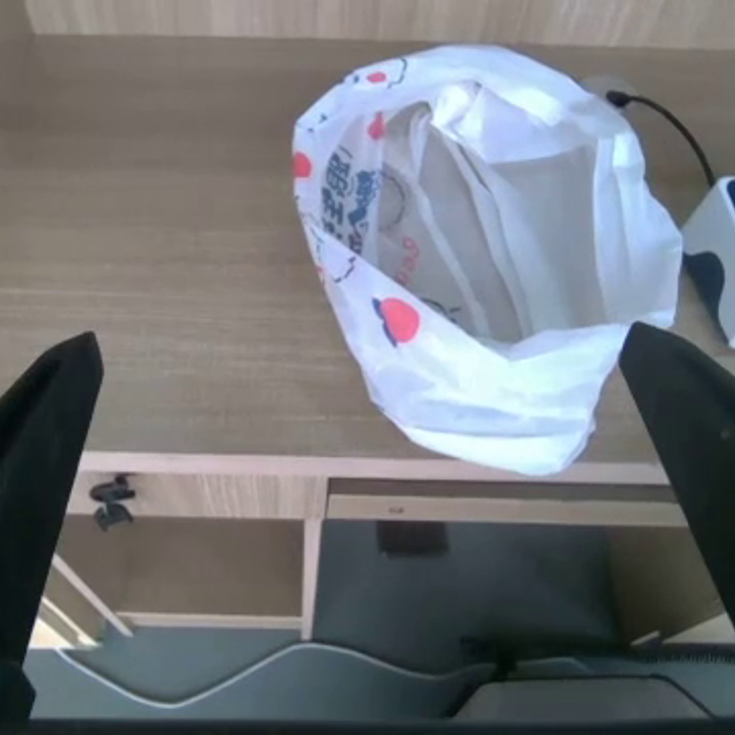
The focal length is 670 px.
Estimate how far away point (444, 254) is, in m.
0.509
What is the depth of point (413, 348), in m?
0.369
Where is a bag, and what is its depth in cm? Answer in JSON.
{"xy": [501, 243], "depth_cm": 51.1}
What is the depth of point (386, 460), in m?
0.421
